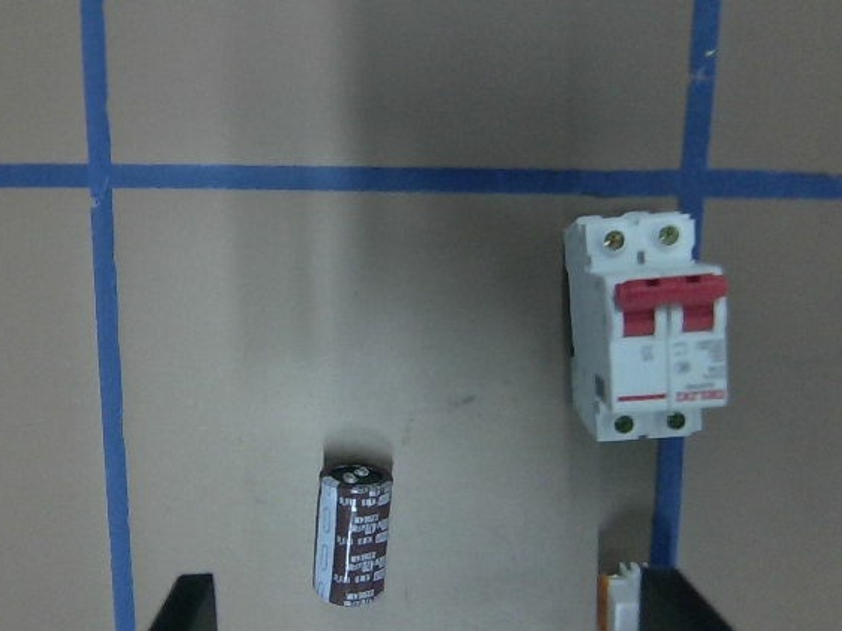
<question>How far the fingers are from the circuit breaker at (643, 328) (mm)? A rough figure will do.</question>
<answer>126 mm</answer>
<question>L/R offset to the capacitor at (355, 531) from the tips (mm)? A rough figure will do.</question>
<answer>18 mm to the left</answer>
<question>What is the depth value of the capacitor at (355, 531) (mm)? A rough figure will do.</question>
<answer>281 mm</answer>
